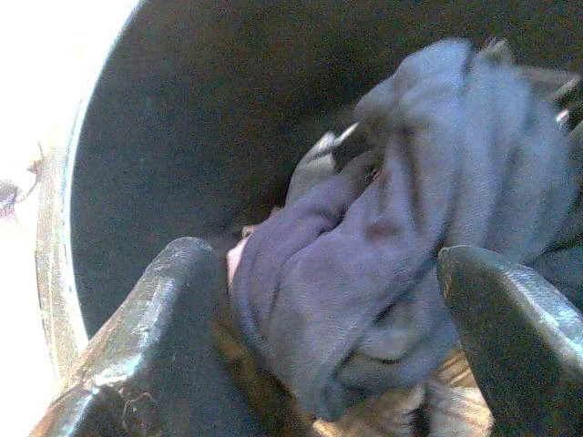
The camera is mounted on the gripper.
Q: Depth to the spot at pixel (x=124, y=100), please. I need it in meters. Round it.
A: 0.16
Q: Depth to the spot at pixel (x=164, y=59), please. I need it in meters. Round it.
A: 0.17
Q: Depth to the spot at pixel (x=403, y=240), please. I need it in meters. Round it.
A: 0.14
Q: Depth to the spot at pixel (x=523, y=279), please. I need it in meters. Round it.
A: 0.07
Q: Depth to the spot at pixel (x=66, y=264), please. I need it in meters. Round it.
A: 0.13
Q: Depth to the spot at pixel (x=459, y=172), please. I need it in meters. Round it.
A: 0.14
